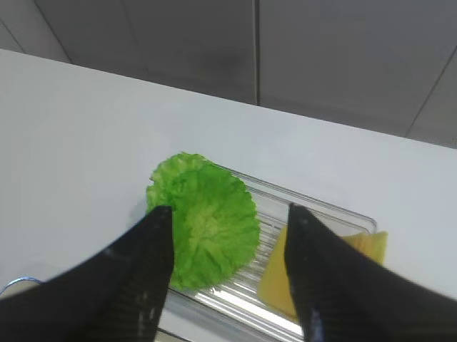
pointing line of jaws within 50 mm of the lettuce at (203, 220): no
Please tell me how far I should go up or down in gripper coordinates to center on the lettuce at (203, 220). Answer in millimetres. 118 mm down
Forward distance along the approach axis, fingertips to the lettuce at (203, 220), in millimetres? ~200 mm
